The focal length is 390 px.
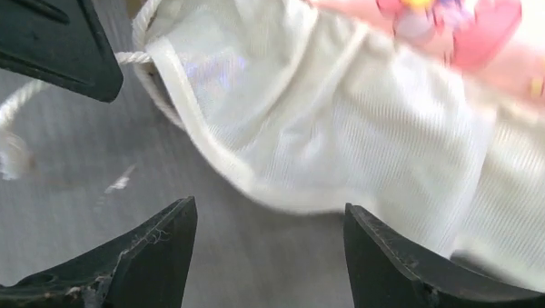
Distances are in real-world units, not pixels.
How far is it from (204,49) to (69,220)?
5.23 inches

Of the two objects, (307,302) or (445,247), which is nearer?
(445,247)

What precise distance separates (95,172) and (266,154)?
0.128 m

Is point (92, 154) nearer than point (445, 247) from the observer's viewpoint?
No

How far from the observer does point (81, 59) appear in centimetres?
15.2

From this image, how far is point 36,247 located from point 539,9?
0.270 meters

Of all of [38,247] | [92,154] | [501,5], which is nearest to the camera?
[501,5]

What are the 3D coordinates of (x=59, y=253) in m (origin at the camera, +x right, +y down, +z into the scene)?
(-0.121, 0.057, 0.221)

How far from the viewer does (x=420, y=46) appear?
5.92 inches

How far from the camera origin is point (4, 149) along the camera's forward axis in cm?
16.2

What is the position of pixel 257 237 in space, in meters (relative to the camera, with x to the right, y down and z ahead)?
(-0.009, 0.053, 0.246)

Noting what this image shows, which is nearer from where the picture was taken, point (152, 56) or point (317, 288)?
point (152, 56)

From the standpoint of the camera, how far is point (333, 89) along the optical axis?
6.33 inches

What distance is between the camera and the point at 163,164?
253mm

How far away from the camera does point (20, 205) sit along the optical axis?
22.7cm

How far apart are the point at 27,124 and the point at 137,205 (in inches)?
3.43

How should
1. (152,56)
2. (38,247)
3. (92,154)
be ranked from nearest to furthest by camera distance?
(152,56) < (38,247) < (92,154)

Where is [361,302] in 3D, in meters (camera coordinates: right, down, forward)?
(0.026, 0.043, 0.113)

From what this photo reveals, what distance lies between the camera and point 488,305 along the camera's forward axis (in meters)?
0.048

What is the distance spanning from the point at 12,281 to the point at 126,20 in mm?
187

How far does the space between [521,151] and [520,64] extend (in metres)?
0.034

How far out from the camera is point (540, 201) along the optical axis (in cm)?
15.6

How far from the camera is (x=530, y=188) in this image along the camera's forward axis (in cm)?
15.6
